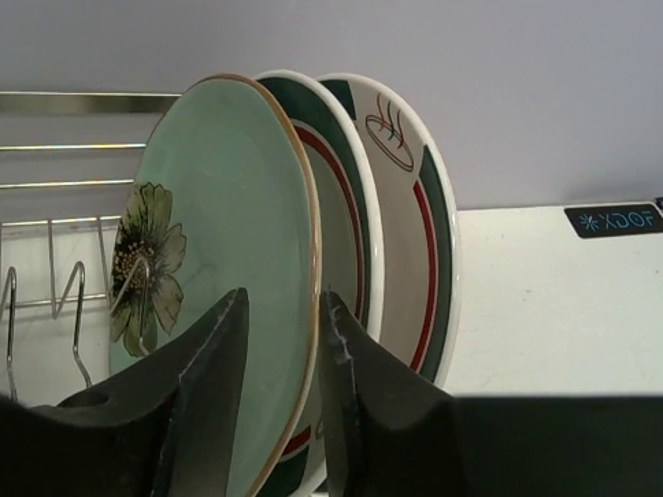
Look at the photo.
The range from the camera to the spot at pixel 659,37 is 36.0 centimeters.
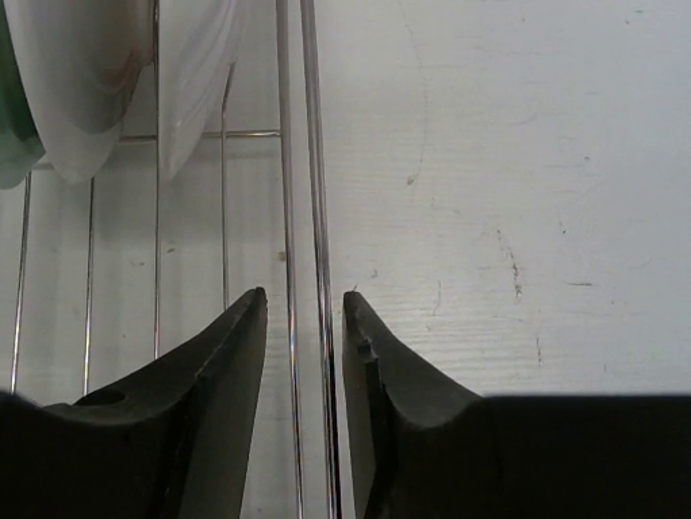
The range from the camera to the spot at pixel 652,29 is 29.3 centimeters.
